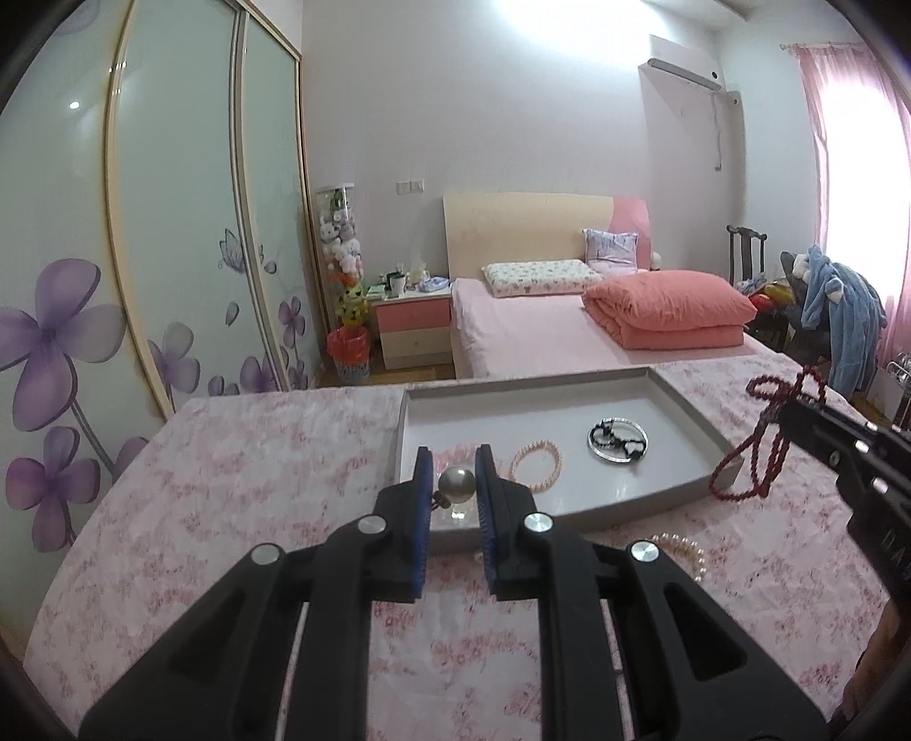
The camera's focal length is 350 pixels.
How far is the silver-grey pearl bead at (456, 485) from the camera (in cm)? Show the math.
True size ≈ 1.3 cm
Edge pixels: (455, 465), (458, 503)
Size in the image = √((458 - 455)² + (503 - 465)²) = 38 px
Distance = focal length × true size / size in the image = 350 × 1.3 / 38 = 12.0 cm
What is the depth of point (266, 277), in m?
1.451
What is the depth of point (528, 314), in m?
1.610
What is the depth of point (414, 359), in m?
2.140
